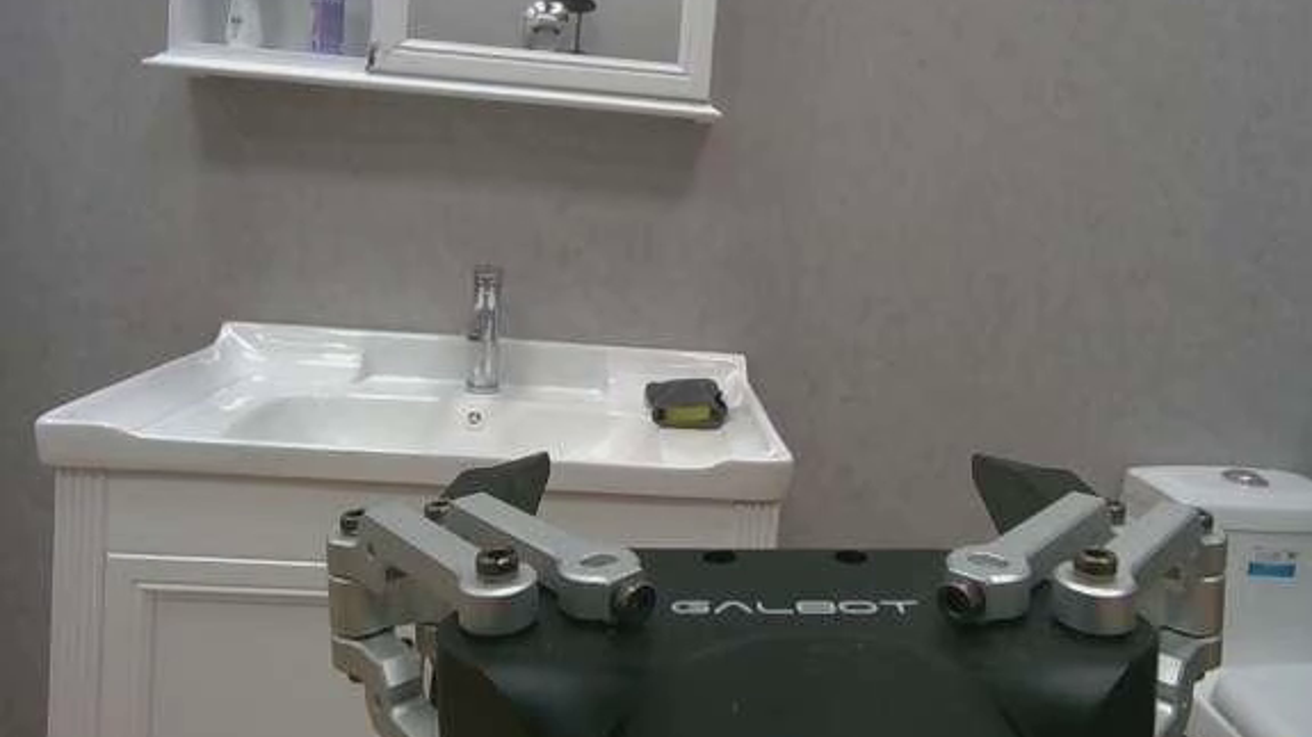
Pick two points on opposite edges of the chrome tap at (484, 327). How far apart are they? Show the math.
Actual span ≈ 17.6 cm
Endpoints: (482, 393), (486, 265)
Span in pixels = √((486 − 482)² + (393 − 265)²) = 128 px
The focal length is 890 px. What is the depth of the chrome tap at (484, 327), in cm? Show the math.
Depth = focal length × actual span / span in pixels = 890 × 17.6 / 128 = 122.4 cm
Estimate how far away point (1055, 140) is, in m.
1.230
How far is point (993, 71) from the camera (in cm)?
122.3
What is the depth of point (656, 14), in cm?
122.3
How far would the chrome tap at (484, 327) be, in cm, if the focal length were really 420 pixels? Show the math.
Depth = focal length × actual span / span in pixels = 420 × 17.6 / 128 = 57.8 cm
